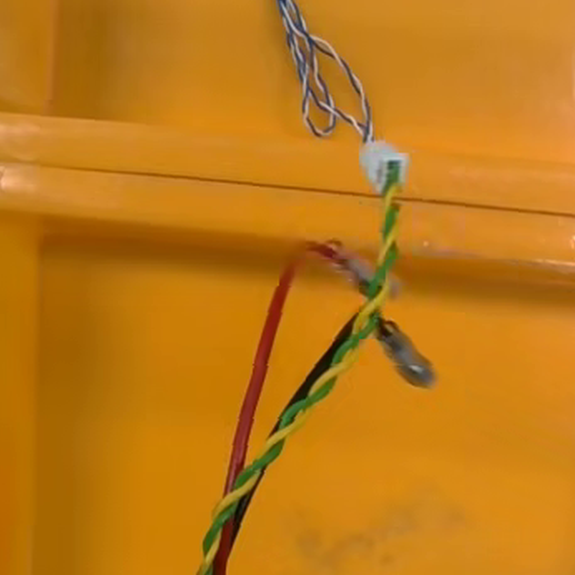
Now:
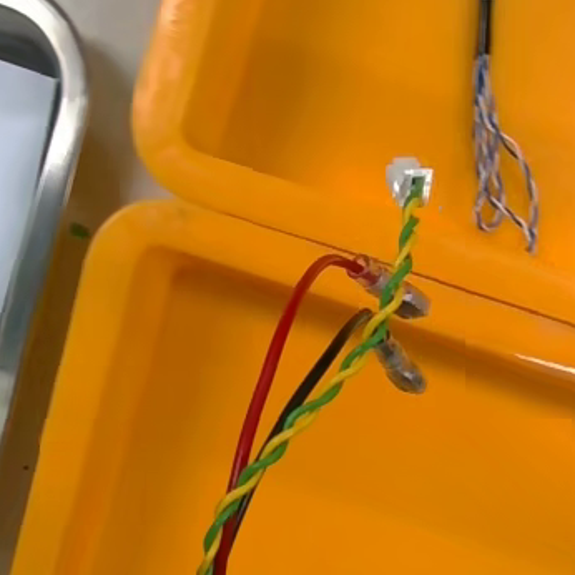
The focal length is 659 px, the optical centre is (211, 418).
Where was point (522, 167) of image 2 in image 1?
[341, 65]
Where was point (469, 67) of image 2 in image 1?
out of view
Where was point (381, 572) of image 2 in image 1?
[306, 495]
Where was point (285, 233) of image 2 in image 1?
[95, 170]
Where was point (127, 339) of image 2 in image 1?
out of view
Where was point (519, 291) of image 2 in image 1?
[330, 175]
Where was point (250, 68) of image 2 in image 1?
[61, 30]
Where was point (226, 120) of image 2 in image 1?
[51, 85]
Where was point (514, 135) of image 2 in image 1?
[324, 36]
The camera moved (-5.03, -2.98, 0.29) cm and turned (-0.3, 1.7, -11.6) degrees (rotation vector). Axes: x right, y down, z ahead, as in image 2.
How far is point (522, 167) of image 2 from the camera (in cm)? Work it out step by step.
In image 1: (341, 65)
Lens distortion: small
Corrected for the turn = (341, 65) rotated by (0.3, -1.7, 11.6) degrees = (389, 94)
Disparity in x = 389 - 522 = -133 px
Pixels from centre = 389 - 211 = 178 px
Depth = (focal length * move right - pixels from centre * move ahead) / disparity = (659 * (-5.03) - 178 * 0.29) / (-133) = (-3314.77 - 51.62) / (-133) = -3366.39 / (-133) = 25.3 cm
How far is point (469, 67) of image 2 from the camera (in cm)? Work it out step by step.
In image 1: out of view, so can't triangulate
Depth ~ 24.9 cm
